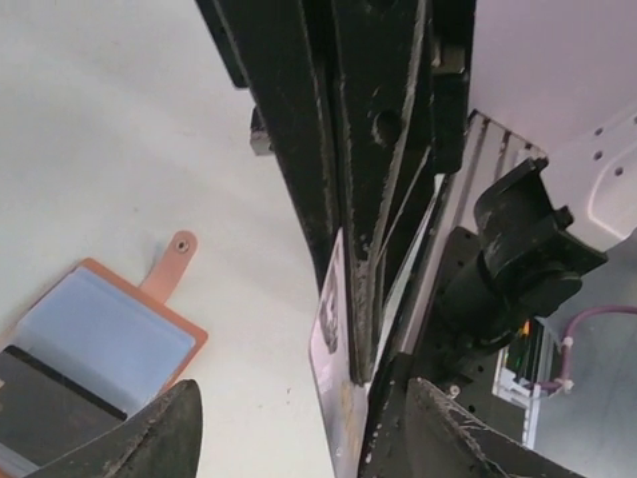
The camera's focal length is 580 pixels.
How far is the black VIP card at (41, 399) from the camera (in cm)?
33.2
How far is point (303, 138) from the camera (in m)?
0.16
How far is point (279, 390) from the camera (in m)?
0.41
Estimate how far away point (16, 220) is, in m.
0.40
